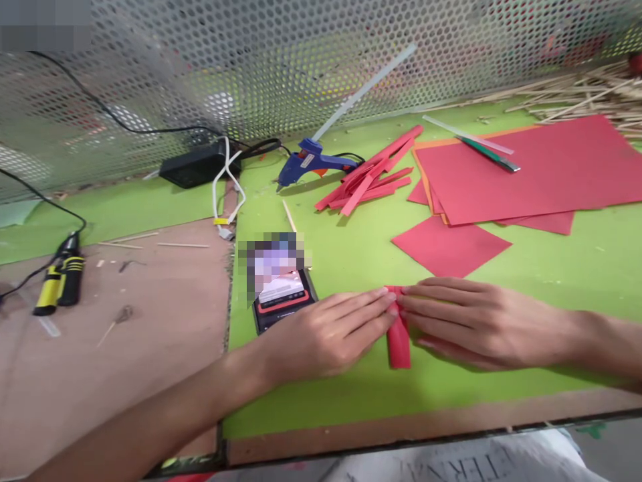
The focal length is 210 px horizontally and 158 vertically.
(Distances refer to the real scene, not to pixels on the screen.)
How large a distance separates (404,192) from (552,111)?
32.8cm

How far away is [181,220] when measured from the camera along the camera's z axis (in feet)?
1.47

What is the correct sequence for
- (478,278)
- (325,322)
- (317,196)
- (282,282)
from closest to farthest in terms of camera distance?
(325,322) → (478,278) → (282,282) → (317,196)

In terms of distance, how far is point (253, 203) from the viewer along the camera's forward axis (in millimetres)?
388

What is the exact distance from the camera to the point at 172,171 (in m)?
0.44

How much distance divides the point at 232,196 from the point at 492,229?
0.44 meters

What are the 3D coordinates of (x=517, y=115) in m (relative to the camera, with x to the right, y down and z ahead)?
(0.353, -0.301, 0.329)

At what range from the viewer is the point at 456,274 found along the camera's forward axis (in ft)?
0.75

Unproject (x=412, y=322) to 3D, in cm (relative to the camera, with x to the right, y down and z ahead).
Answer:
(9.3, 10.9, 20.0)

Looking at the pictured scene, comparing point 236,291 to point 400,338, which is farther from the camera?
point 236,291

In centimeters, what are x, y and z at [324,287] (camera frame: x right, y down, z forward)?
(0.7, 7.8, 27.2)

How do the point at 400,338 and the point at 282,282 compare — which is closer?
the point at 400,338

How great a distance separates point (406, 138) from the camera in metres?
0.36

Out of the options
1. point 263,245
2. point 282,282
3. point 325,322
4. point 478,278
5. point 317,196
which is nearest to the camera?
point 325,322

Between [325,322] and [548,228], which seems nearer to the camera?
[325,322]

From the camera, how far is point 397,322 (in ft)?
0.72

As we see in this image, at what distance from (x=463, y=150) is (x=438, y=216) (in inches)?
6.99

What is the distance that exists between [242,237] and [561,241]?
1.420 ft

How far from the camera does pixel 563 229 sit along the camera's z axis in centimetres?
21.7

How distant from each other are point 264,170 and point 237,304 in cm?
31.5

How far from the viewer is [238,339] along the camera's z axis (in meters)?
0.27

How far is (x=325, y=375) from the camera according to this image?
0.609 ft

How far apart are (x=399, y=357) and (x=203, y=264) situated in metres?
0.33
